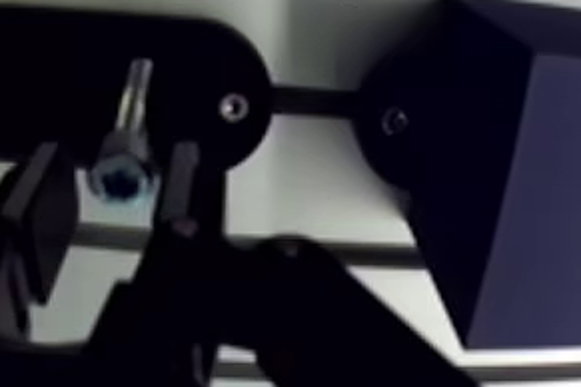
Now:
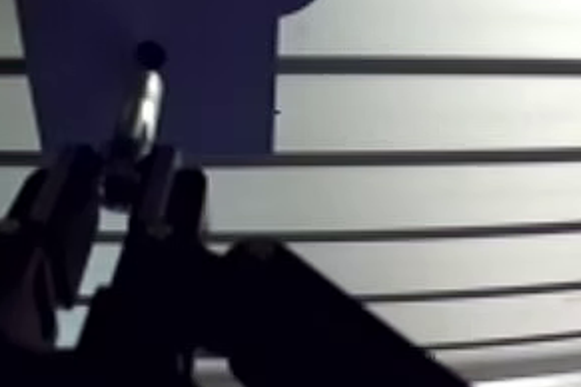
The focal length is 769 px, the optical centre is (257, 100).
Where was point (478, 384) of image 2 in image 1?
out of view
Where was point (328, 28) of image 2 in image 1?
out of view
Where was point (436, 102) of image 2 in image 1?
out of view
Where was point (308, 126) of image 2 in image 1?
out of view
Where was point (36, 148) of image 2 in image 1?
hidden
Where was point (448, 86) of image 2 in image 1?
out of view
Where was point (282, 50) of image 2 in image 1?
out of view
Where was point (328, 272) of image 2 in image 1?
out of view
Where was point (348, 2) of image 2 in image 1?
out of view
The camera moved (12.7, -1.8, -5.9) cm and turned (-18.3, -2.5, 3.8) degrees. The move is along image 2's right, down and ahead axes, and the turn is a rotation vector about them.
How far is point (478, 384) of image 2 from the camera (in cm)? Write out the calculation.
In image 1: out of view, so can't triangulate
Depth by eye ~ 44.5 cm
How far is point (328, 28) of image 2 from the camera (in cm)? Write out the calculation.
In image 1: out of view, so can't triangulate
Depth by eye ~ 29.7 cm
